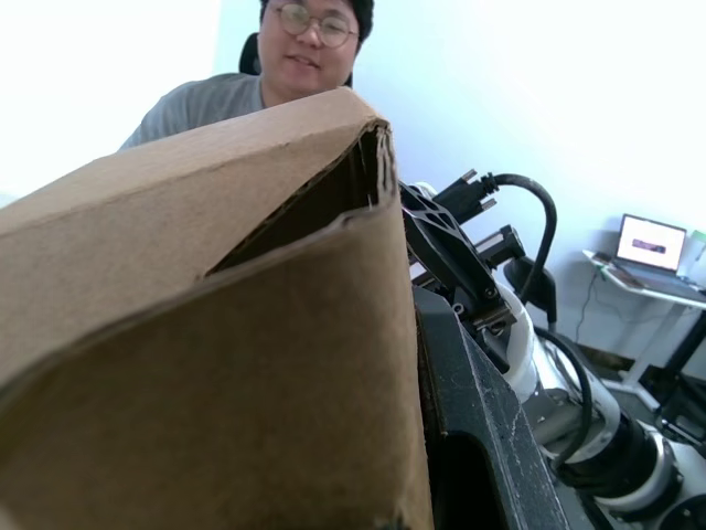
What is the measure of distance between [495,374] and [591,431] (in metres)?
0.235

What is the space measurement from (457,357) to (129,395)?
4.7 centimetres

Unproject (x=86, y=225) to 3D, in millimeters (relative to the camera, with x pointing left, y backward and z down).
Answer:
(43, -68, -6)

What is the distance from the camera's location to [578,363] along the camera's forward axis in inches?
10.11

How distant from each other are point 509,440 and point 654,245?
1897 millimetres

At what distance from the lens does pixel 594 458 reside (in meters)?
0.266

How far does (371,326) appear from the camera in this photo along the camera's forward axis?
57 millimetres

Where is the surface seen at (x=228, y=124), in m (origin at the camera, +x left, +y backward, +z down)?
(0.030, -0.104, -0.034)

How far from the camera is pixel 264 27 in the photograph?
2.478 ft

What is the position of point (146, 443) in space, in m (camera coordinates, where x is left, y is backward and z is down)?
(0.026, -0.053, 0.022)

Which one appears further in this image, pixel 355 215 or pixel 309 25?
pixel 309 25

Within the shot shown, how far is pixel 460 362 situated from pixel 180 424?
41mm

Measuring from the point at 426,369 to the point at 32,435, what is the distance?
0.175 ft

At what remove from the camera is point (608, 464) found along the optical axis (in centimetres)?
26.7

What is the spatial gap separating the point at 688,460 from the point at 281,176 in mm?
348

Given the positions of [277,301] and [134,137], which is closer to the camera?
[277,301]

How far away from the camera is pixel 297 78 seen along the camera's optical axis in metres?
0.772

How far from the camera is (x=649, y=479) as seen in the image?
27.0 centimetres

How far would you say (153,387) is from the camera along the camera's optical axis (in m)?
0.054

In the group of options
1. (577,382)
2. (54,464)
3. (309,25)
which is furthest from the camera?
(309,25)

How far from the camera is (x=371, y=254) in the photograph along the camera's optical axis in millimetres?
59

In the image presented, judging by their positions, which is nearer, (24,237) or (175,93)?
(24,237)

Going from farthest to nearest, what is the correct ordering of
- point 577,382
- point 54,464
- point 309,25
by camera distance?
point 309,25, point 577,382, point 54,464
